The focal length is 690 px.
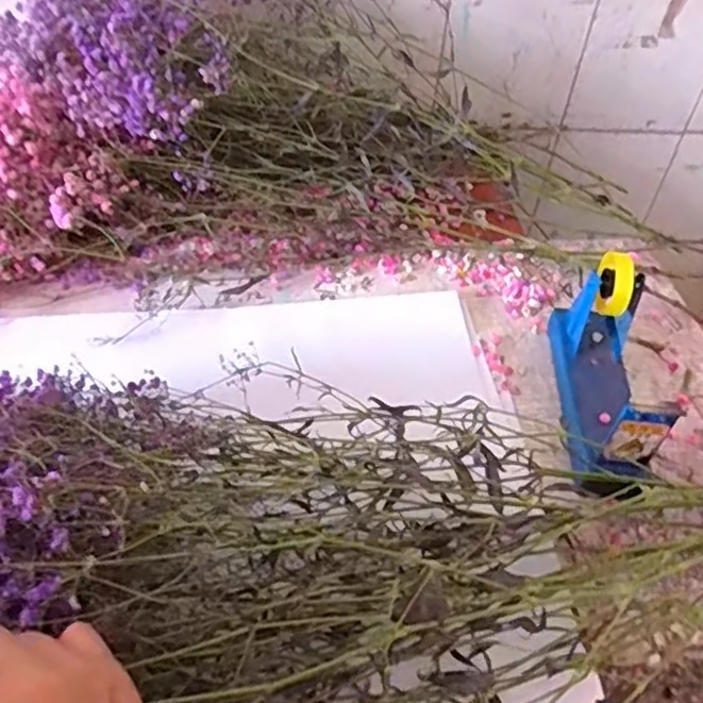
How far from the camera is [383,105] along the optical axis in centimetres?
72.9

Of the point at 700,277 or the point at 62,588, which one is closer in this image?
the point at 62,588

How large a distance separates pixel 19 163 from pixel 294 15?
0.380 meters

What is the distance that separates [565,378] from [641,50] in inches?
23.01

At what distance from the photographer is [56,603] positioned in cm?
38.0

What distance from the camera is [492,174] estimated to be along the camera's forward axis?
88.1cm

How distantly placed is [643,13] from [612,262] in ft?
1.726

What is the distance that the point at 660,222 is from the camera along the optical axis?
48.06 inches

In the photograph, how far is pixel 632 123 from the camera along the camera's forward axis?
1.059 m

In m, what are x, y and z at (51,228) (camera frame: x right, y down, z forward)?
(-0.329, -0.136, 0.746)

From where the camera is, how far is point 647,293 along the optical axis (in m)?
0.804

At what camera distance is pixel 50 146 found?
0.733m

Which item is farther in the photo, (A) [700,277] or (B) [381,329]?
(A) [700,277]

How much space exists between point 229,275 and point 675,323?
0.507m

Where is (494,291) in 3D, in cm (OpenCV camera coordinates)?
(16.3, -6.9, 78.5)

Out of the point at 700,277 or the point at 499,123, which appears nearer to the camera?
the point at 499,123

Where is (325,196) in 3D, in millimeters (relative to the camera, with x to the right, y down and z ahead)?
(-30, -183, 795)

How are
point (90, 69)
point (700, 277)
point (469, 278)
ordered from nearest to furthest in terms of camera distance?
point (90, 69) < point (469, 278) < point (700, 277)

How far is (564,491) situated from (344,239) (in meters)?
0.390

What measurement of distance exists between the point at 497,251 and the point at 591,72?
380 millimetres

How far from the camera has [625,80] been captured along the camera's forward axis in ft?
3.299

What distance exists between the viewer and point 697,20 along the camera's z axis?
952mm

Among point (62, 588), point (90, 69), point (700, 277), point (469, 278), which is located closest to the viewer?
point (62, 588)
